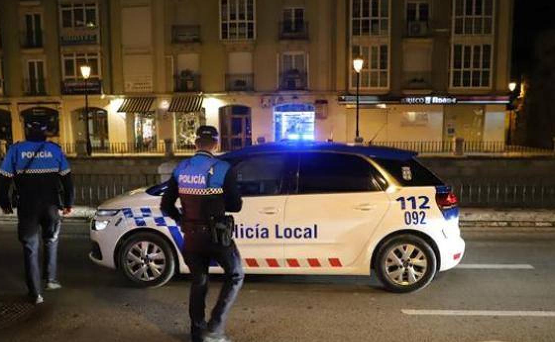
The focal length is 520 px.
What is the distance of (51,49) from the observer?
114 ft

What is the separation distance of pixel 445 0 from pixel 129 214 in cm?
3198

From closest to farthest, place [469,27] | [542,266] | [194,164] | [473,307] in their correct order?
[194,164], [473,307], [542,266], [469,27]

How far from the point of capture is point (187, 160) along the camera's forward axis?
439cm

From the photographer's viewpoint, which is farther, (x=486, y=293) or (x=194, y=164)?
(x=486, y=293)

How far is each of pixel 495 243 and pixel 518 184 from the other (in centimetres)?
426

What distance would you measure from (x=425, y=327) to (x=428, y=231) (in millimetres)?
1295

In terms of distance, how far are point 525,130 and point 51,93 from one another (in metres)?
34.8

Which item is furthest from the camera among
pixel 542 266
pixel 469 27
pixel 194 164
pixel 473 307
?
pixel 469 27

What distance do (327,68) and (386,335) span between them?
98.0 feet

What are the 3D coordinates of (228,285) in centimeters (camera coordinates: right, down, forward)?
(-41, 97, 436)

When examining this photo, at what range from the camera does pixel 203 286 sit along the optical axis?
436 centimetres

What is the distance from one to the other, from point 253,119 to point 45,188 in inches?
1119

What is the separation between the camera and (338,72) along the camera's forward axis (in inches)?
1312

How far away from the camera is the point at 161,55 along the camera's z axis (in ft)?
112

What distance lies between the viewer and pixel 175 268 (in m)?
6.22

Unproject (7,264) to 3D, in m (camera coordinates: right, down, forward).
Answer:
(-3.83, 1.33, 7.23)

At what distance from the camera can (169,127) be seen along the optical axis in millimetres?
33998

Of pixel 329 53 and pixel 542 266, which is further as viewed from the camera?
pixel 329 53

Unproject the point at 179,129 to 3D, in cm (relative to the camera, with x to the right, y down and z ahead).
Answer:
(-655, -275, 3436)

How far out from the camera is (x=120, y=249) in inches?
245

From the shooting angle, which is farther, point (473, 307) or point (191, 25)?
point (191, 25)

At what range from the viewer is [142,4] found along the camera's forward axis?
111ft
